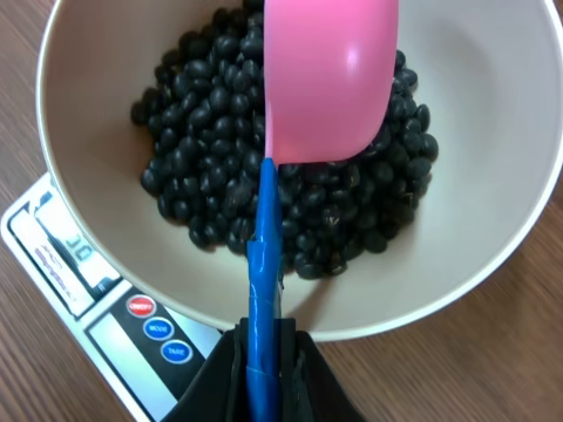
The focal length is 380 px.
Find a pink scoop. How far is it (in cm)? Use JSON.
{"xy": [331, 36], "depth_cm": 10.4}
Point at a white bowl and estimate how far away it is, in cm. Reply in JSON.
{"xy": [485, 46], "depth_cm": 14.2}
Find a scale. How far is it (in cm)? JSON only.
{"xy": [148, 346], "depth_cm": 18.7}
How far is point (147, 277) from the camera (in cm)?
11.6
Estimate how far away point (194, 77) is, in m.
0.170
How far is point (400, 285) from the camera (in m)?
0.128
